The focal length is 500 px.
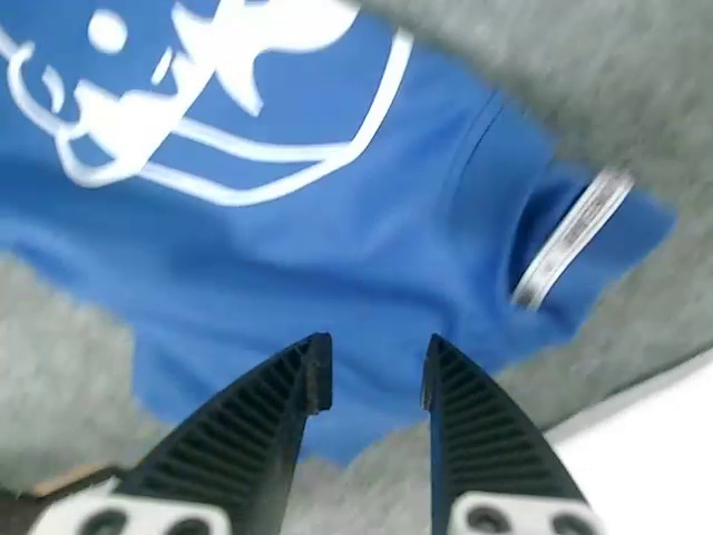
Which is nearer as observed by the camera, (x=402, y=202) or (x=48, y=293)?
(x=402, y=202)

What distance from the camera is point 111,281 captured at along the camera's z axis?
0.19 m

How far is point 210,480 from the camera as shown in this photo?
83 millimetres

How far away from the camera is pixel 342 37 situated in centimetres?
15.4

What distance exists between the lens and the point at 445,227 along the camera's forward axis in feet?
0.59

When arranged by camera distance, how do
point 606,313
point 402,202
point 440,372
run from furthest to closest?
point 606,313
point 402,202
point 440,372

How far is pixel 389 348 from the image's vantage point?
20.8 cm

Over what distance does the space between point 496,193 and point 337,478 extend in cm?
16.6

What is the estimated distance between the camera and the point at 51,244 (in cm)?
18.3

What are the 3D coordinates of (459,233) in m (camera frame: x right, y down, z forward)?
(0.033, -0.013, 0.181)

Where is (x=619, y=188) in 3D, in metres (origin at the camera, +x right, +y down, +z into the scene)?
(0.086, -0.027, 0.172)

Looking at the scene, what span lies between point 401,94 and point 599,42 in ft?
0.20

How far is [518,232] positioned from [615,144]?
42 mm

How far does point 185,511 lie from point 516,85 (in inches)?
5.90

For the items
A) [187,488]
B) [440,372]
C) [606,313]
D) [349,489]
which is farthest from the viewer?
[349,489]

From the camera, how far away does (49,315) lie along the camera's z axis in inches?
8.45

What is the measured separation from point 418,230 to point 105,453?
0.20 meters

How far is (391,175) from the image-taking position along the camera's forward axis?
0.577 ft

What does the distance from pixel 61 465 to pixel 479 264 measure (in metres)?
0.24

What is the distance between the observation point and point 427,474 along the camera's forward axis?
0.821ft

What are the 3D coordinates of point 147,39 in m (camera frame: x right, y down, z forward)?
(-0.069, -0.072, 0.159)

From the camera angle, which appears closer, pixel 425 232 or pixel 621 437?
pixel 425 232

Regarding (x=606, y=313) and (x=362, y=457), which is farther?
(x=362, y=457)
